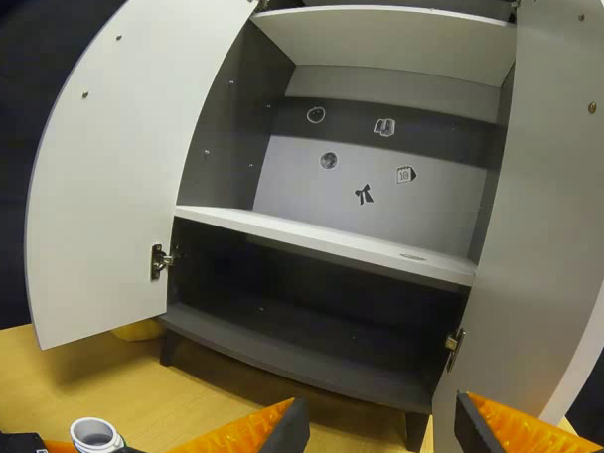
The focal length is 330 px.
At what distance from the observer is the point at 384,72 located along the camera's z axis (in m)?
0.627

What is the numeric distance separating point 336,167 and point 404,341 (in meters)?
0.435

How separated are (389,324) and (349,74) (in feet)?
2.130

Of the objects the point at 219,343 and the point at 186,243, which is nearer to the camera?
the point at 219,343

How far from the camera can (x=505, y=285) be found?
0.219 metres

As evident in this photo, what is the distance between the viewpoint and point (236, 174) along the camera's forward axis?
0.646 meters

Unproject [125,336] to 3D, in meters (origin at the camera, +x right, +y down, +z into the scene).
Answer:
(-0.409, 0.251, 0.587)

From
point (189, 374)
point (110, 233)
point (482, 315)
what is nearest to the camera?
point (482, 315)

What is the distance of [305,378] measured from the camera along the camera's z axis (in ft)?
1.375

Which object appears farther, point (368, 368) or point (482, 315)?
point (368, 368)

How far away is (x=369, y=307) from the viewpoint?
63.7cm

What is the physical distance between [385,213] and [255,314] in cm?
34.7

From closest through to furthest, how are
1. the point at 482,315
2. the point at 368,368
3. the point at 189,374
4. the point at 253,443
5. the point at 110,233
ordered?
the point at 253,443 < the point at 482,315 < the point at 110,233 < the point at 368,368 < the point at 189,374

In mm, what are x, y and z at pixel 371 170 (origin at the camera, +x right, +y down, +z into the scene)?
(138, -133, 634)

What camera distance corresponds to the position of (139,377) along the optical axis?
1.616 ft

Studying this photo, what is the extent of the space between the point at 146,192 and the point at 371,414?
59.0 cm

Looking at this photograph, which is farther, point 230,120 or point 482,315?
point 230,120

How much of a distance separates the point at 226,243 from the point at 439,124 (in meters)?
0.528

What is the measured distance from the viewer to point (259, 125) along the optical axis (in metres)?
0.668

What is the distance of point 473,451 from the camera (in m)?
0.083

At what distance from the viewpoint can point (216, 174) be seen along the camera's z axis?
58.8 centimetres

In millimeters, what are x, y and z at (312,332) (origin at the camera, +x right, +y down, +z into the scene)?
(14, 224, 565)

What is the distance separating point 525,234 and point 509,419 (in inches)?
6.69
